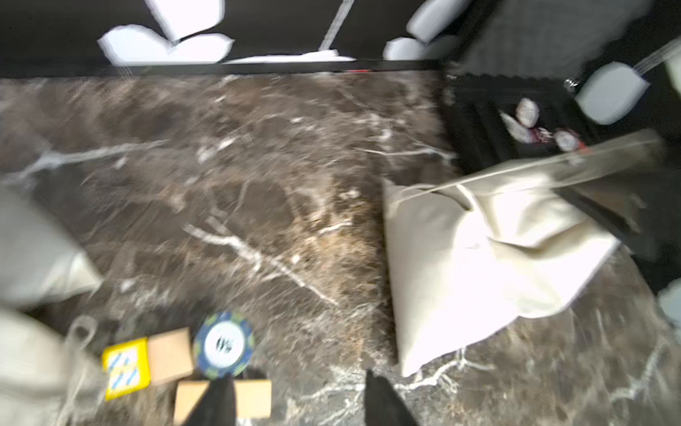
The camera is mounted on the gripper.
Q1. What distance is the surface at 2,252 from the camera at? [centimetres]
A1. 16.7 cm

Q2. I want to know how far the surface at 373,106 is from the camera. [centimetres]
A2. 45.5 cm

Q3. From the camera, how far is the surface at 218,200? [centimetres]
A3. 31.1 cm

